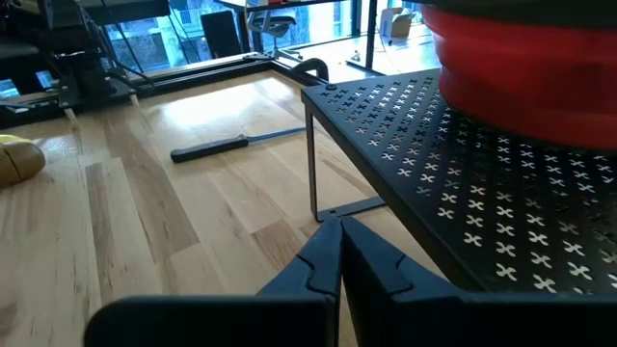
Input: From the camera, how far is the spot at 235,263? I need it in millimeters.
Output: The spot at 235,263 is at a depth of 282 mm.
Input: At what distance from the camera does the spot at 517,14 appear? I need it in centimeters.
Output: In camera coordinates, the spot at 517,14 has a depth of 13.1 cm.
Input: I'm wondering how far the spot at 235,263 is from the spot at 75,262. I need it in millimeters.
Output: The 3D distance between the spot at 75,262 and the spot at 235,263 comes to 151 mm.
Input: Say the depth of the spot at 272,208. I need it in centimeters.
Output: From the viewpoint of this photo, the spot at 272,208 is 34.3 cm away.
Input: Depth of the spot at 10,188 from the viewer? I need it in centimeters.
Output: From the lens, the spot at 10,188 is about 38.4 cm away.
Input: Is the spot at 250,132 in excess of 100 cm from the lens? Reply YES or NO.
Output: NO
